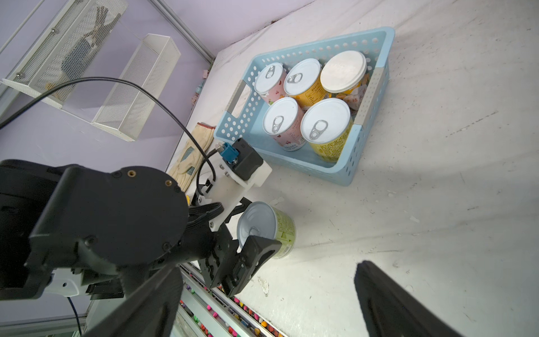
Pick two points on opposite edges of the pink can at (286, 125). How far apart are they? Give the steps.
Physical size ≈ 6.7 cm
Opposite edges: (274, 138), (302, 110)
Apparent size = sqrt((302 - 274)^2 + (138 - 110)^2) = 40 px
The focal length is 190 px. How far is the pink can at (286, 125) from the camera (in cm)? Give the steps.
Distance = focal length * physical size / apparent size = 190 * 6.7 / 40 = 31.8 cm
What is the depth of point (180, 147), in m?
0.695
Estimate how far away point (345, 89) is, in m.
0.277
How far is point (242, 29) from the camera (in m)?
0.691
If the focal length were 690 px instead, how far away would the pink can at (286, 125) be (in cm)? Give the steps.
Distance = focal length * physical size / apparent size = 690 * 6.7 / 40 = 115.6 cm
